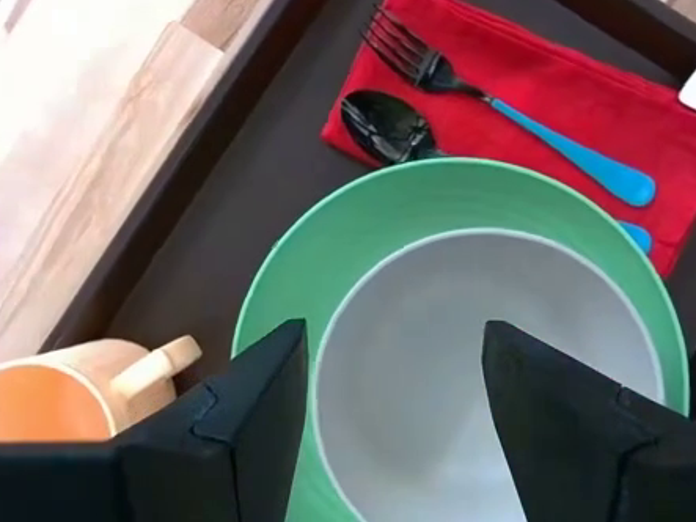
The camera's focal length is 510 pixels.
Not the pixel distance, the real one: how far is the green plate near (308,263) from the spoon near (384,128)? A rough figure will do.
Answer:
around 9 centimeters
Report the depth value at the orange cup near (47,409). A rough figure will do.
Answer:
around 26 centimeters
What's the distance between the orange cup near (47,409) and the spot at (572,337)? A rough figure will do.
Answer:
around 29 centimeters
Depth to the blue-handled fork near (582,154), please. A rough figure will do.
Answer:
around 31 centimeters
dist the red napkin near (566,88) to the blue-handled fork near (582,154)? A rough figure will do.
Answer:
around 4 centimeters
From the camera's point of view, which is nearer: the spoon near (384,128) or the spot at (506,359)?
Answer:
the spot at (506,359)
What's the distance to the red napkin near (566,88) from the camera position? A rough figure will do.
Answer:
around 31 centimeters
